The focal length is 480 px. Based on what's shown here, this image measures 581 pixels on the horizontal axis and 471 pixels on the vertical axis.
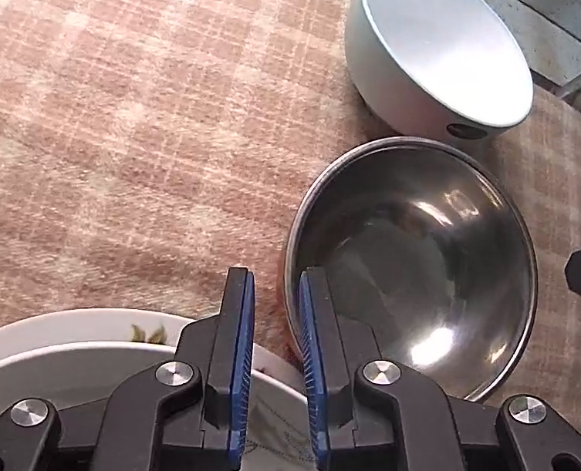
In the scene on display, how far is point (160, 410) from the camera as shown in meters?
0.07

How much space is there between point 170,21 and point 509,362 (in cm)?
23.0

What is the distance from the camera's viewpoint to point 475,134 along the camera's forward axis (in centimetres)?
20.6

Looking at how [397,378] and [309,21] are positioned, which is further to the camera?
[309,21]

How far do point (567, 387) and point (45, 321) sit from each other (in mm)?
300

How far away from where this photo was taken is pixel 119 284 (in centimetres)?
19.0

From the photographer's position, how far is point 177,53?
222 millimetres

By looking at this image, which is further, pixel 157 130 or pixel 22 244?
pixel 157 130

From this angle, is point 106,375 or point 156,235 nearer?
point 106,375

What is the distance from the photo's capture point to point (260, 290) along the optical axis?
0.687ft

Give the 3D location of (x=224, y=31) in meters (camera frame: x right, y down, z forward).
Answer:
(-0.036, -0.108, 0.235)

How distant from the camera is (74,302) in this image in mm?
183

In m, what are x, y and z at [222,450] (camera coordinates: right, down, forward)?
(-0.011, 0.037, 0.074)

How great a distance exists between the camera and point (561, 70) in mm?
397

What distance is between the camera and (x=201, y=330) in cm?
10.0

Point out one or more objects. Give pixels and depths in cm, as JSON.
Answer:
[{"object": "checked cloth", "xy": [39, 79], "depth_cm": 19.4}, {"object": "steel bowl", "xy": [410, 264], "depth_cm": 20.7}, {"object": "pale blue bowl", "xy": [440, 55], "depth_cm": 25.1}]

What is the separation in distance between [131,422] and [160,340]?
0.326ft

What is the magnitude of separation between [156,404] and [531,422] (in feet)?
0.20
